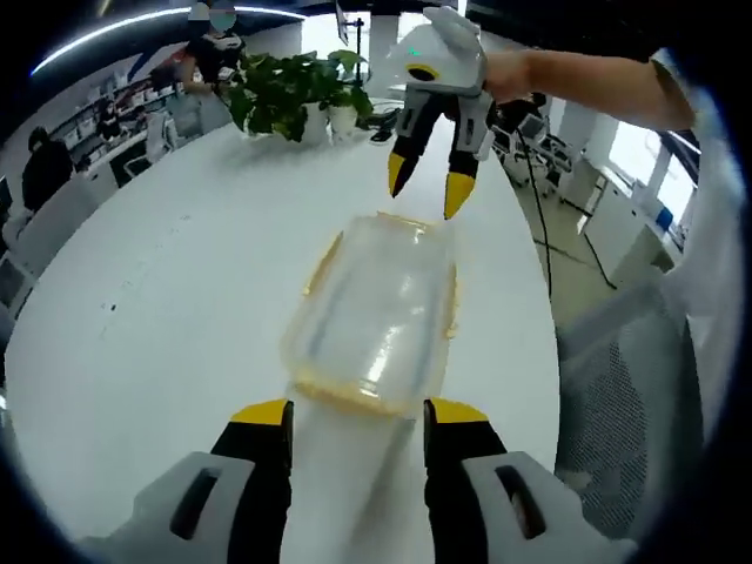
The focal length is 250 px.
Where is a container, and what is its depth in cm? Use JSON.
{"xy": [369, 331], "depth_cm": 24.4}
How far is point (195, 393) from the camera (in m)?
0.179
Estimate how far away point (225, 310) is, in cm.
24.2
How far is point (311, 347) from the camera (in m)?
0.228
